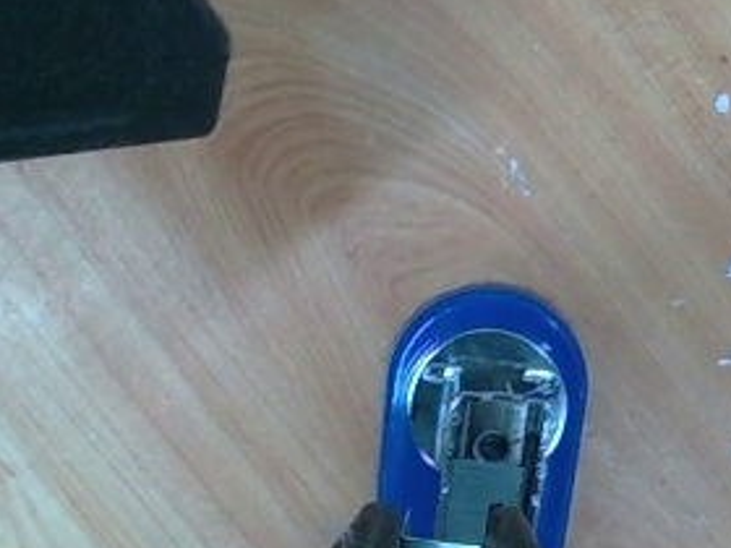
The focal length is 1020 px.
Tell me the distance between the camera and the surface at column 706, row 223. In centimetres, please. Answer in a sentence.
The range from the camera to the surface at column 706, row 223 is 18.5 cm.
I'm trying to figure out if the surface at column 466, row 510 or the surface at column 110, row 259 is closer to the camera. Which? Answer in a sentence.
The nearer to the camera, of the surface at column 466, row 510 and the surface at column 110, row 259, is the surface at column 466, row 510.
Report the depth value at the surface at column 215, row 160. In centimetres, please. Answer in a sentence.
The surface at column 215, row 160 sits 19.0 cm from the camera.
